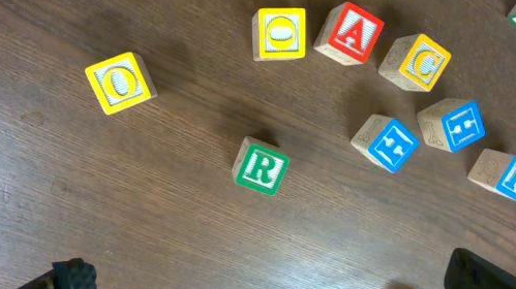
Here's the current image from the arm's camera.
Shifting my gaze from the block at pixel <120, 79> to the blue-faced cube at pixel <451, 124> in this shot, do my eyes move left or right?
right

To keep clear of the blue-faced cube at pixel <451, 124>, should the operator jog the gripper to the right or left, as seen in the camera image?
left

